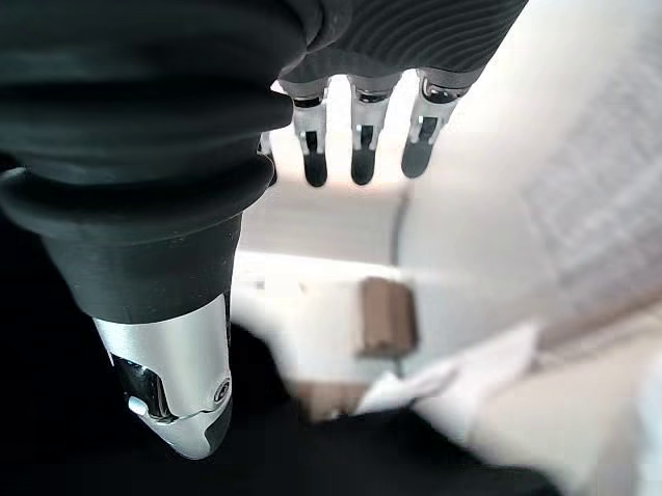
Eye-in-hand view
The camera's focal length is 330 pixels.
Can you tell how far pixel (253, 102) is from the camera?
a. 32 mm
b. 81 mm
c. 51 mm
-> c
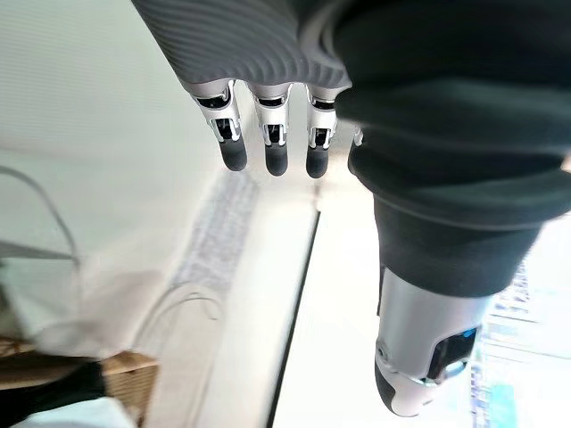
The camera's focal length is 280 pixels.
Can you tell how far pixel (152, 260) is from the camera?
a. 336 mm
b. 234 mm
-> a
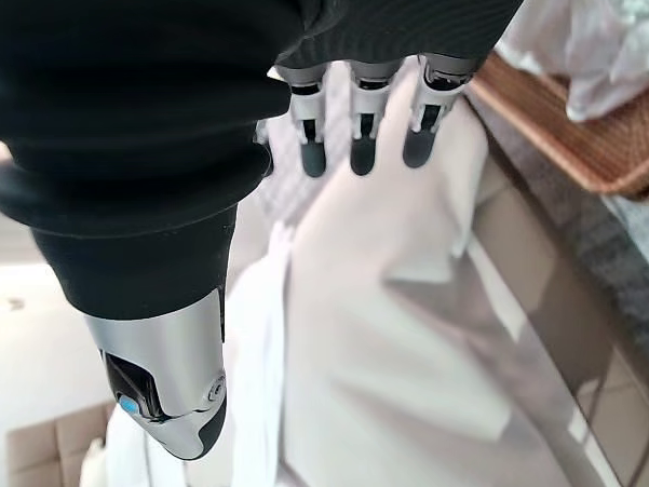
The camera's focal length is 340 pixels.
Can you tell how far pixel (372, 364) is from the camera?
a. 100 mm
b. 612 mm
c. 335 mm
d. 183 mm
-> c
